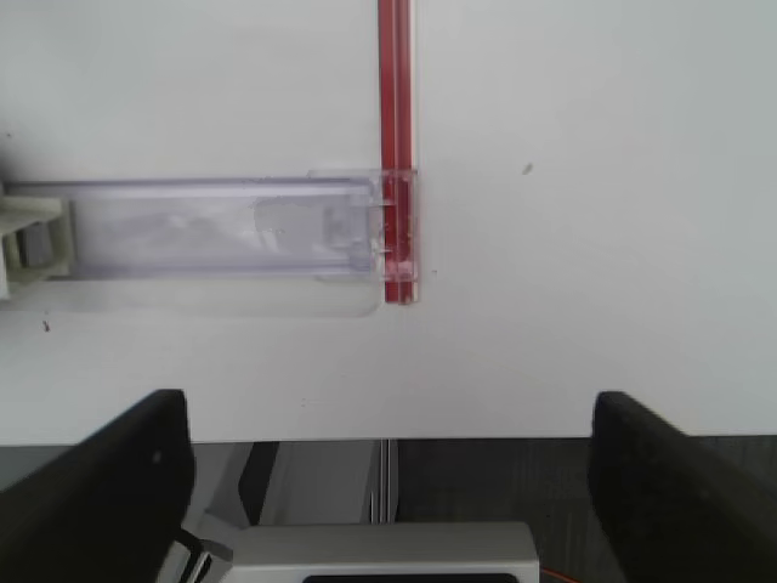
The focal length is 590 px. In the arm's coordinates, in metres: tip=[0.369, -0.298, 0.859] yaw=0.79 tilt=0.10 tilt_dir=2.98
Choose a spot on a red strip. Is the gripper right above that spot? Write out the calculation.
Red strip: at (401, 209)
Going straight down, the gripper lands at: (405, 285)
Offset right in the image ~ -0.001 m
Offset up in the image ~ 0.028 m
Image right, in the arm's axes = (cos(yaw), sin(yaw)) = (cos(0.79), sin(0.79)) = (0.704, 0.710)
Image up, in the arm's axes = (-sin(yaw), cos(yaw)) = (-0.710, 0.704)
Move = offset right * image right + offset up * image up = -0.001 * (0.704, 0.710) + 0.028 * (-0.710, 0.704) = (-0.021, 0.019) m
Goal = tip + move = (0.369, -0.298) + (-0.021, 0.019) = (0.348, -0.279) m
Distance to move = sqrt((-0.021)**2 + 0.019**2) = 0.028 m
Lined up (within 0.02 m)? 0.028 >= 0.02, so no
